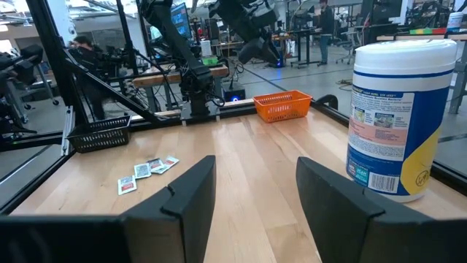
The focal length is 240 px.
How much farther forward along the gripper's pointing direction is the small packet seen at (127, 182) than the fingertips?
Approximately 30.0 cm.
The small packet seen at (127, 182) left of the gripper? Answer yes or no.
yes
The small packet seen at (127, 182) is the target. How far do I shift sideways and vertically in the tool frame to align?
21.7 cm to the left and 19.6 cm down.
